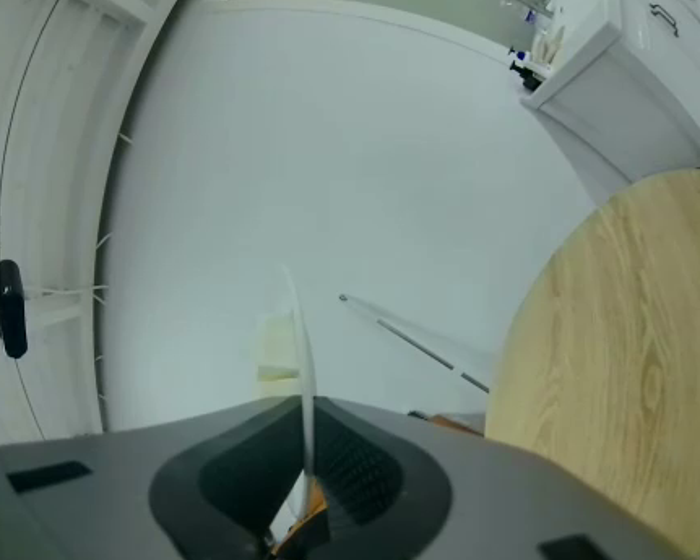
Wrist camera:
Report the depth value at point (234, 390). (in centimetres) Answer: 116.1 centimetres.
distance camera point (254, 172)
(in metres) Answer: 0.962 metres.
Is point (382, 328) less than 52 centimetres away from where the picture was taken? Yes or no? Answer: No.
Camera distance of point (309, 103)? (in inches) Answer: 34.6 inches.
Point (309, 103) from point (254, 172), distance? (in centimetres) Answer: 38.0 centimetres.
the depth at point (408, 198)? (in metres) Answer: 0.898 metres.
